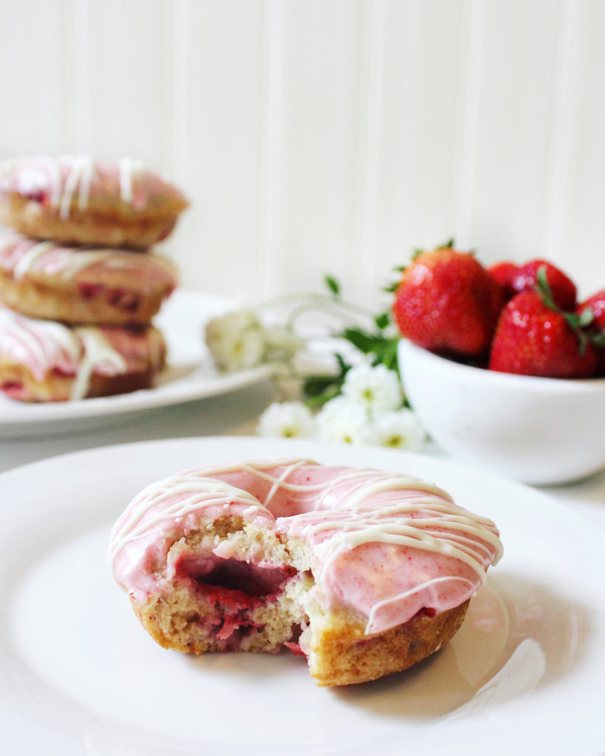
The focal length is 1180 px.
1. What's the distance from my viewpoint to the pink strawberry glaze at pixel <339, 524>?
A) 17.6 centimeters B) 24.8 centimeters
B
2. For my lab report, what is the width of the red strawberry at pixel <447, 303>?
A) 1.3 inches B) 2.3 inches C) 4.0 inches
A
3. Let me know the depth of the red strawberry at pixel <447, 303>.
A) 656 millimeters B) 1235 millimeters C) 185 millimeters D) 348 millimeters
D
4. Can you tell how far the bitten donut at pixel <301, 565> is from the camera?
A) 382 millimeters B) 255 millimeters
B
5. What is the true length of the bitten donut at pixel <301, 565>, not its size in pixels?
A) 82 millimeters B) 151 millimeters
A
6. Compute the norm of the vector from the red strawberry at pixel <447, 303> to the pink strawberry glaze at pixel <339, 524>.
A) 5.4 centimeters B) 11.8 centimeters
B
